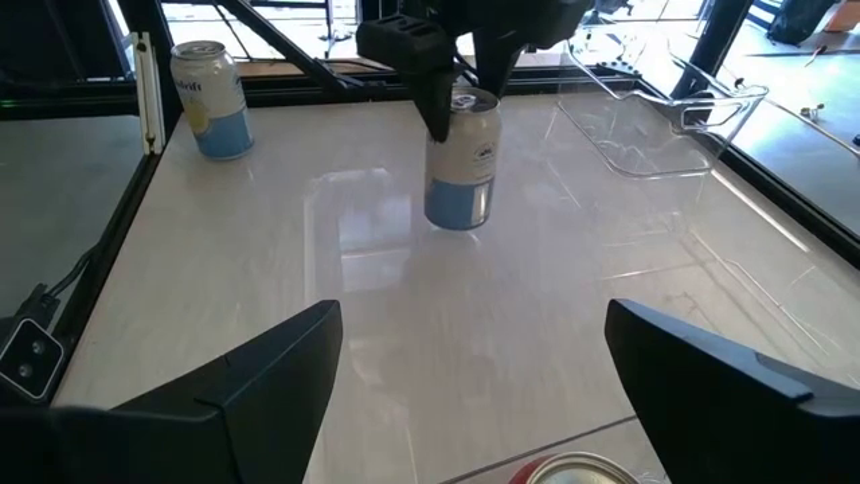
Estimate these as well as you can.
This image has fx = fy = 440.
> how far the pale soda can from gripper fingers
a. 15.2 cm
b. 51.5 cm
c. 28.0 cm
c. 28.0 cm
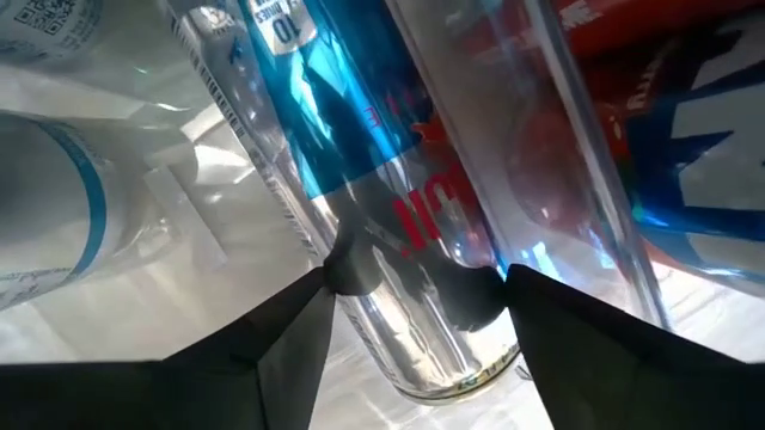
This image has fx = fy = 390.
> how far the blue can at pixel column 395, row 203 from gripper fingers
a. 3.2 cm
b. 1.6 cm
a. 3.2 cm
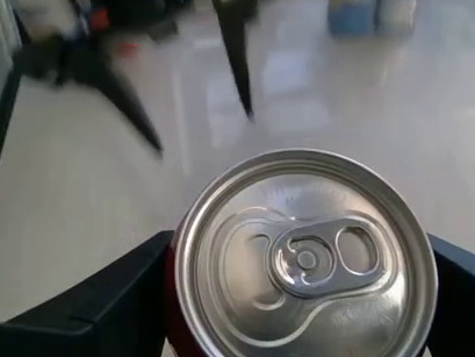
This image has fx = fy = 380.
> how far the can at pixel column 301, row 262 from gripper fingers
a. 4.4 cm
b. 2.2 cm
b. 2.2 cm
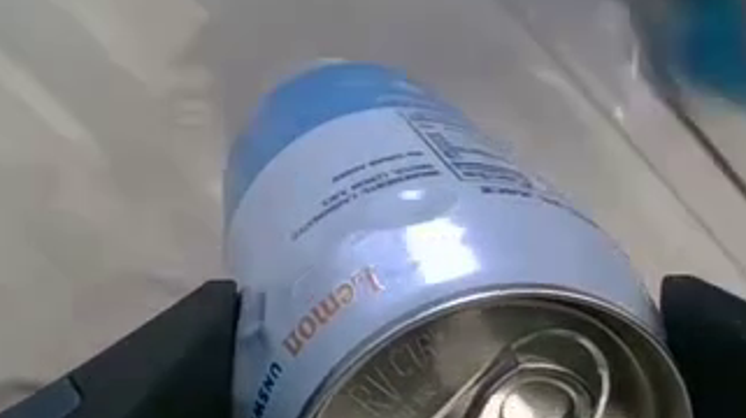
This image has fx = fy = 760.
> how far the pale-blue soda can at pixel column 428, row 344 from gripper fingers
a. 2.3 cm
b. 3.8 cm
a. 2.3 cm
